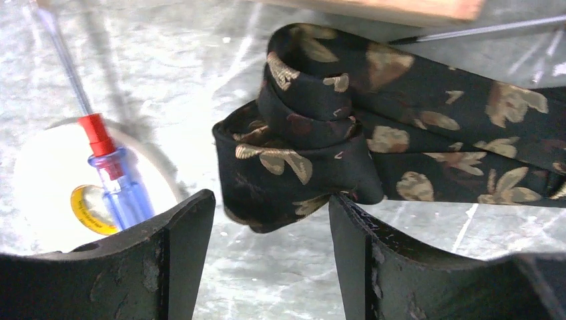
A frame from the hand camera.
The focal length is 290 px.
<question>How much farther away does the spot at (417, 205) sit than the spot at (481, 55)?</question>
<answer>3.5 centimeters</answer>
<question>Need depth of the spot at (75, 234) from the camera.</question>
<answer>20.9 centimeters</answer>
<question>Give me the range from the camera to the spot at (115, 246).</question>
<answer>7.5 centimeters</answer>
